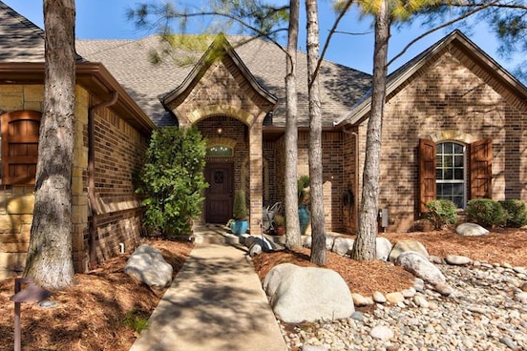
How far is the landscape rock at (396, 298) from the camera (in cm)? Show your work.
Edges: (386, 299), (403, 296)
Real span ≈ 25.3 cm
Apparent span = sqrt((403 - 386)^2 + (299 - 296)^2) = 17 px
Focal length ≈ 330 px
Distance from the camera = focal length * real span / apparent span = 330 * 25.3 / 17 = 491.1 cm
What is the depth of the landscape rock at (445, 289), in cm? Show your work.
Edges: (434, 289), (454, 290)
Real span ≈ 29.0 cm
Apparent span = sqrt((454 - 434)^2 + (290 - 289)^2) = 20 px
Distance from the camera = focal length * real span / apparent span = 330 * 29.0 / 20 = 478.5 cm
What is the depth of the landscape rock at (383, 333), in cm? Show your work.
Edges: (370, 331), (393, 335)
Real span ≈ 26.8 cm
Apparent span = sqrt((393 - 370)^2 + (335 - 331)^2) = 23 px
Distance from the camera = focal length * real span / apparent span = 330 * 26.8 / 23 = 384.5 cm
